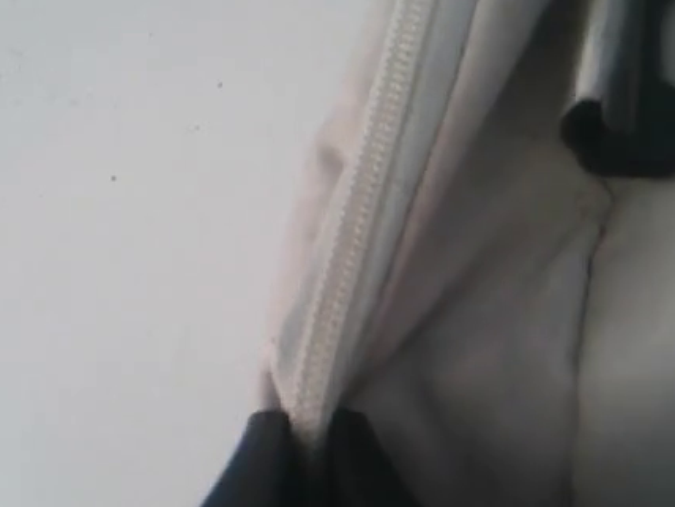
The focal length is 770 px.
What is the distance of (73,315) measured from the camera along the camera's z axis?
0.362 meters

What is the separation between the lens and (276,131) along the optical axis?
353 millimetres

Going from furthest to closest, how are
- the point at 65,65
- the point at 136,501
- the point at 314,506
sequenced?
the point at 65,65
the point at 136,501
the point at 314,506

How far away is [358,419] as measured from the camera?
115mm

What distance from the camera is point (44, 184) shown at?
0.399 metres

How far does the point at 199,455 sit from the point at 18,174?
195 mm

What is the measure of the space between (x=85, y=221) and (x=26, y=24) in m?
0.148

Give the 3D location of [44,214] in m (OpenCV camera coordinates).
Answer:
(-0.150, -0.020, 0.392)

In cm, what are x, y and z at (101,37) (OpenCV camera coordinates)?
(-12.8, -11.7, 41.9)

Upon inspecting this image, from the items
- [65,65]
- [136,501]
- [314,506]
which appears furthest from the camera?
[65,65]

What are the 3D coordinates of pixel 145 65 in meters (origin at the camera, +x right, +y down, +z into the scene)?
(-0.099, -0.097, 0.400)

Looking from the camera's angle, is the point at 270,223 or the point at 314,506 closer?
the point at 314,506

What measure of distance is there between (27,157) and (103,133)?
0.050 m

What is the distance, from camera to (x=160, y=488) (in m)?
0.313

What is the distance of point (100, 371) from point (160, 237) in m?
0.067

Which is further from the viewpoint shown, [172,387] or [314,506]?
[172,387]

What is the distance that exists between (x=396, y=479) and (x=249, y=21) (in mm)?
323

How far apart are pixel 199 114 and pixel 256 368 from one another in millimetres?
133

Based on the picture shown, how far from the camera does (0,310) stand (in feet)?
1.250

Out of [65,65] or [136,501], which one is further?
[65,65]

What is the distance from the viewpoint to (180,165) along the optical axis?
368 mm

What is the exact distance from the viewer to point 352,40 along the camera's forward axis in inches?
13.97

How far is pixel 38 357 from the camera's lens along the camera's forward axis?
0.361 meters
